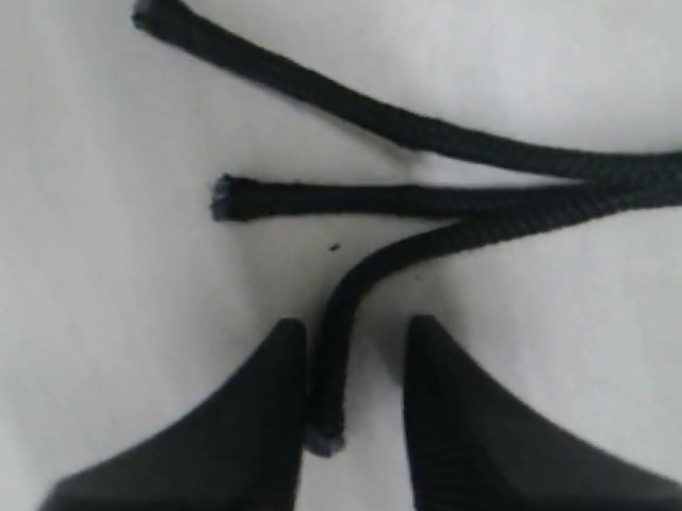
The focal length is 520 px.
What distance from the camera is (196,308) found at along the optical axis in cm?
12.9

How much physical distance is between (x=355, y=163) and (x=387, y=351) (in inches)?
1.84

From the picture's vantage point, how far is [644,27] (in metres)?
0.113

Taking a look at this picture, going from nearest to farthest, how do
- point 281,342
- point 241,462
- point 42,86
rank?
point 241,462, point 281,342, point 42,86

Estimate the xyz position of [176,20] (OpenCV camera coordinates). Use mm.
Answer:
(-35, -46, 115)

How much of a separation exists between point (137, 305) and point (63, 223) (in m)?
0.026

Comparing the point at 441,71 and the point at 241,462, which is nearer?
the point at 241,462

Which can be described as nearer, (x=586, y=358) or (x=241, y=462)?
(x=241, y=462)

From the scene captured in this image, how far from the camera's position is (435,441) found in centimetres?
8.9

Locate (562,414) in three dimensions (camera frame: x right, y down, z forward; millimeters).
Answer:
(55, 44, 130)

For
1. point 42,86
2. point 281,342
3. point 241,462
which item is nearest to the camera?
point 241,462

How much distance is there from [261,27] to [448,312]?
0.078 m

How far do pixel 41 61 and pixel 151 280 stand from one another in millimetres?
56

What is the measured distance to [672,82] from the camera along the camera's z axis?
0.115m

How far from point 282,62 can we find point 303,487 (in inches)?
4.15

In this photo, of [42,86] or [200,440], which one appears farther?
[42,86]

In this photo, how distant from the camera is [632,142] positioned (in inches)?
4.63

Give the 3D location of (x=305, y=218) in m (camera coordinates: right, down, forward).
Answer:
(-0.008, -0.004, 0.124)

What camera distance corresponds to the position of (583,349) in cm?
12.7

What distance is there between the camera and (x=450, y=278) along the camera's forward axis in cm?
12.5

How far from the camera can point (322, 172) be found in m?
0.122

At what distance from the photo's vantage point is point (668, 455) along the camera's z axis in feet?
0.429

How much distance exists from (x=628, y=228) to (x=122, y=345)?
124 millimetres
